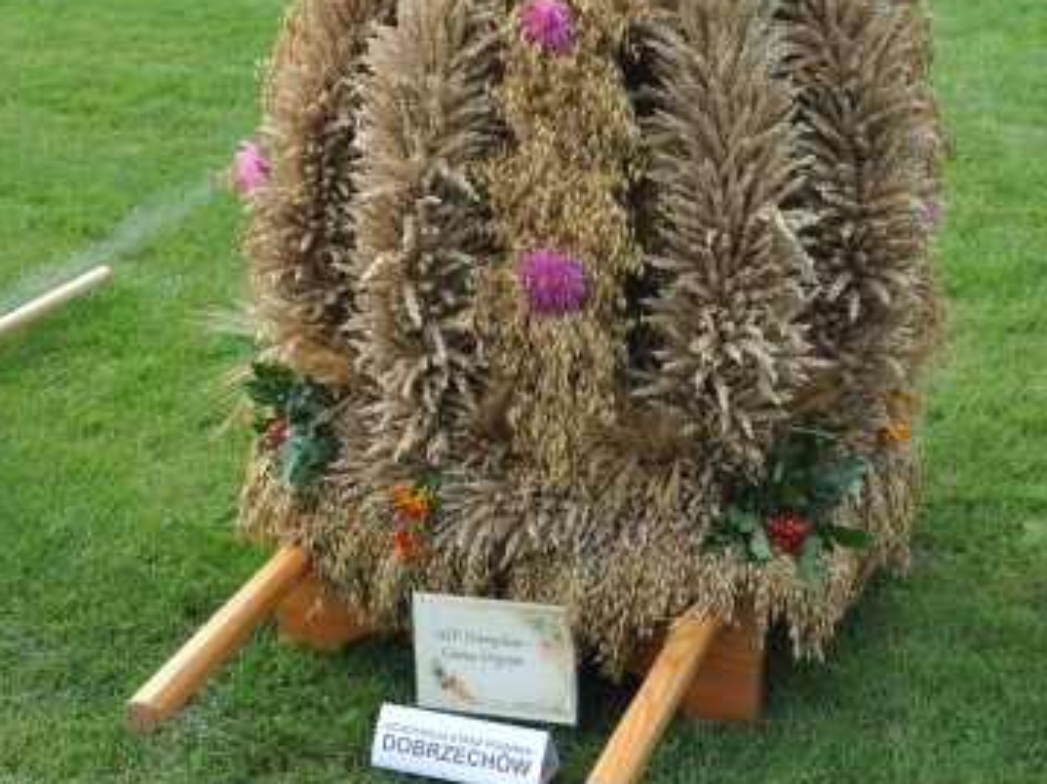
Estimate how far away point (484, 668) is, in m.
3.449
